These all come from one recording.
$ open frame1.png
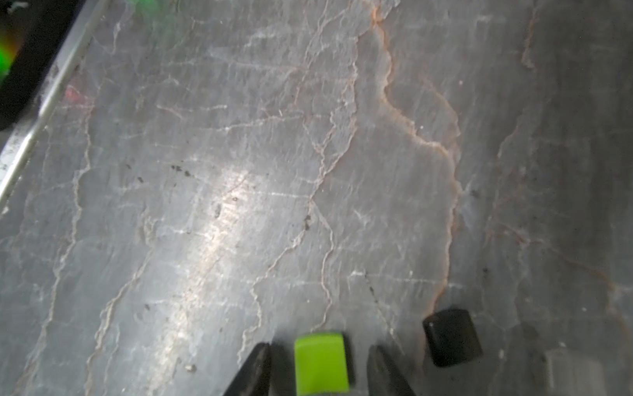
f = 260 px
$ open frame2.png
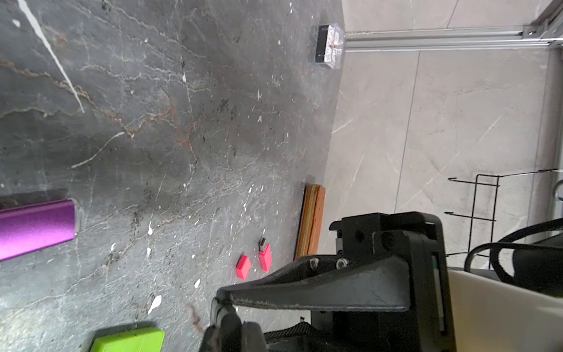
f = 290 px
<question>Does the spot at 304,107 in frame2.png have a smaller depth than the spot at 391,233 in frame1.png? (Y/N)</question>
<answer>N</answer>
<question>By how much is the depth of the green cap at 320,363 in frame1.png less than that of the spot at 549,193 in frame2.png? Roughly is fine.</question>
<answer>645 mm</answer>
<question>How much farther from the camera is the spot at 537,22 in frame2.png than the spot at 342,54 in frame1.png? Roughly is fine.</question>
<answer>636 mm</answer>
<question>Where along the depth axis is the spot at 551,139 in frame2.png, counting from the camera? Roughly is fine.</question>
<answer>about 750 mm</answer>
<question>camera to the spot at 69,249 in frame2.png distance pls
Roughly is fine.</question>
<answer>about 119 mm</answer>
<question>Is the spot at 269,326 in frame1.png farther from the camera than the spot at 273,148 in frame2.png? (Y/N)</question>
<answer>N</answer>
